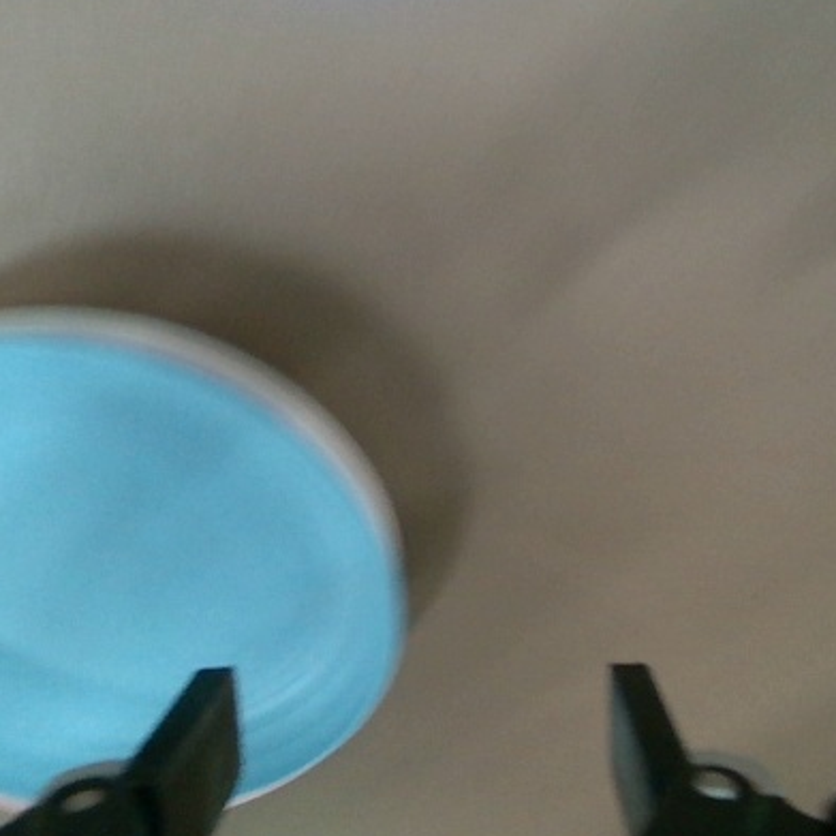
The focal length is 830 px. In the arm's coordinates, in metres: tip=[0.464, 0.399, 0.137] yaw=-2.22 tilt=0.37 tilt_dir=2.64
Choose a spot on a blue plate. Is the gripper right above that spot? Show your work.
Blue plate: at (60, 514)
Going straight down, the gripper lands at: (423, 382)
Error right in the picture ≈ -0.120 m
Error up in the picture ≈ -0.031 m
Picture right, in the arm's axes = (cos(yaw), sin(yaw)) = (cos(-2.22), sin(-2.22)) = (-0.605, -0.797)
Picture up, in the arm's axes = (-sin(yaw), cos(yaw)) = (0.797, -0.605)
Move = error right × picture right + error up × picture up = -0.120 × (-0.605, -0.797) + (-0.031) × (0.797, -0.605) = (0.048, 0.114) m
Target = tip + move = (0.464, 0.399) + (0.048, 0.114) = (0.512, 0.513) m
Length of the move = √(0.048² + 0.114²) = 0.124 m
Lined up (within 0.02 m)? 0.124 ≥ 0.02, so no
